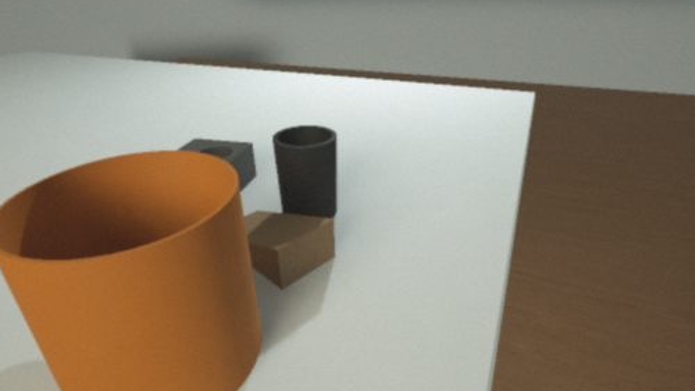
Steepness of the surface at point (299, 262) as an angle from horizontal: 90°
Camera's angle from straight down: 61°
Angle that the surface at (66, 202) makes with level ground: 90°
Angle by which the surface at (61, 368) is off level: 89°
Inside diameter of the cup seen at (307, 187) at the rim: 4 cm
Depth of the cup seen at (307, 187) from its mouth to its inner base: 6 cm
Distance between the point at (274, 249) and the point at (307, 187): 7 cm
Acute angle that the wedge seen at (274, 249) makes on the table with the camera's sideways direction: 44°
